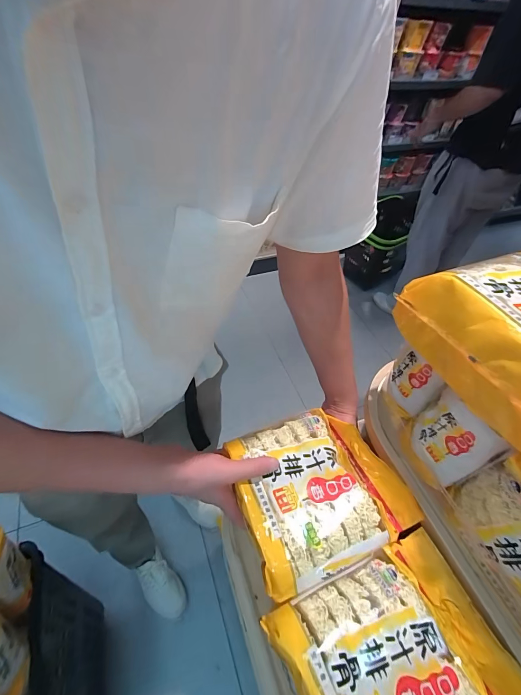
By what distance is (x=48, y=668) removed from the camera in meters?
0.568

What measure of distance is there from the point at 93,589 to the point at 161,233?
3.733ft

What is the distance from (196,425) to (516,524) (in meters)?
0.488

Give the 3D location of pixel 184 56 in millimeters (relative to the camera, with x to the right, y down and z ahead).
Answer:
(-38, -148, 162)

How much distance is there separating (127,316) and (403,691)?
1.420 ft

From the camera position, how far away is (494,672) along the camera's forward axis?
1.083 ft

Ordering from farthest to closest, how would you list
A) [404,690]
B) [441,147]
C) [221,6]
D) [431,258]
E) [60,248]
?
[431,258], [441,147], [404,690], [60,248], [221,6]

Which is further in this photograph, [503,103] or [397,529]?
[503,103]

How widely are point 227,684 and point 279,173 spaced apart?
1216 millimetres

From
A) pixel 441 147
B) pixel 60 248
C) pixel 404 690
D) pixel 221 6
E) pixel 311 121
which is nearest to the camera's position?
pixel 221 6

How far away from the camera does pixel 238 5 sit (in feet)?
0.541

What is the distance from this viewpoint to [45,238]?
189mm

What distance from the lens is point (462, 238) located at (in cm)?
153.1

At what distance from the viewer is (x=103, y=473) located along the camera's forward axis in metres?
0.351

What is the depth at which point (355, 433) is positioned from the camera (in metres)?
0.472

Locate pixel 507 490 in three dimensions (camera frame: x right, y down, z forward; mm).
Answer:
(244, 141, 316)

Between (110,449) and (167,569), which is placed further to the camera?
(167,569)

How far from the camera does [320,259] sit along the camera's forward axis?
1.408ft

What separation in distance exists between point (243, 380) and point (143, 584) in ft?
2.626

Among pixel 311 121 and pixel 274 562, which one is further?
pixel 274 562

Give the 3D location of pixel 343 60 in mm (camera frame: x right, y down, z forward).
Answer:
(58, -201, 225)

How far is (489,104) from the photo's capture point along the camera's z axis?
1051 mm

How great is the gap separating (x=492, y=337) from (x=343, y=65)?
0.822ft
